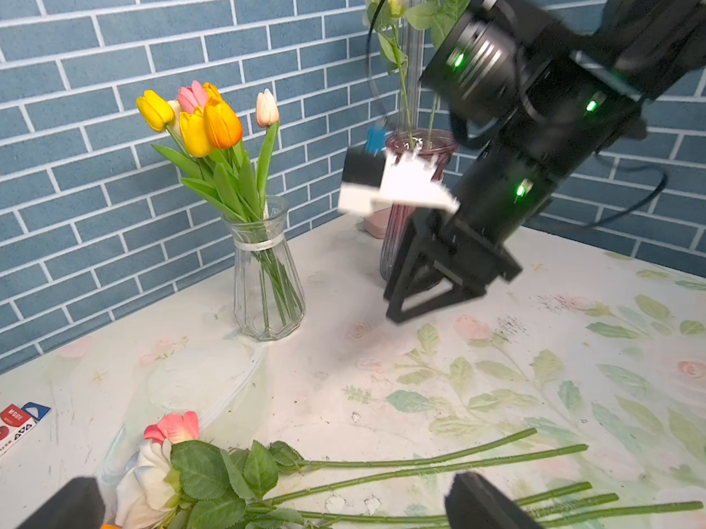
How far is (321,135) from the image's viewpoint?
79.7cm

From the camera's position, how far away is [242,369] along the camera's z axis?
0.482 metres

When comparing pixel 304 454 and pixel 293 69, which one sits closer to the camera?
pixel 304 454

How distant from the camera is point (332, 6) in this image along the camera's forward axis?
714mm

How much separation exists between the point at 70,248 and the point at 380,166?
0.503 metres

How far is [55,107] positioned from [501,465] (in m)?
0.668

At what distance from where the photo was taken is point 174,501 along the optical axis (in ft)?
0.974

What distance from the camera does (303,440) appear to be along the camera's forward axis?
0.403 m

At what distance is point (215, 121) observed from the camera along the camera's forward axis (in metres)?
0.344

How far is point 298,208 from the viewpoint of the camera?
2.676 feet

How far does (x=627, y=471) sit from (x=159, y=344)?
22.03 inches

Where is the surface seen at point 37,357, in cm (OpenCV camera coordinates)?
(-51.9, 14.4, 50.8)

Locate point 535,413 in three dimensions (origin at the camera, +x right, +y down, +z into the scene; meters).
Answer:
(0.189, 0.152, 0.450)

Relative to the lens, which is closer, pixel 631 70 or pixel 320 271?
pixel 631 70

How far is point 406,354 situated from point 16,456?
496mm

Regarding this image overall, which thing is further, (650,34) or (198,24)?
(198,24)

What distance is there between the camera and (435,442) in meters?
0.412

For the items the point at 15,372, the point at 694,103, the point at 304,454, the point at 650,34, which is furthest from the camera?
the point at 694,103

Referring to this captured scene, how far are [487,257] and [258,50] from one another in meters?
0.544

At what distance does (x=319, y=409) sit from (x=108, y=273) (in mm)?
417

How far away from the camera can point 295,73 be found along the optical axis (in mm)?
701

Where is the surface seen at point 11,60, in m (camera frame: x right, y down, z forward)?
(-0.425, -0.241, 0.384)

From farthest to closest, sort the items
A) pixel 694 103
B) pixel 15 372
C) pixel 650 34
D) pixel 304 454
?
pixel 694 103 > pixel 15 372 > pixel 304 454 > pixel 650 34
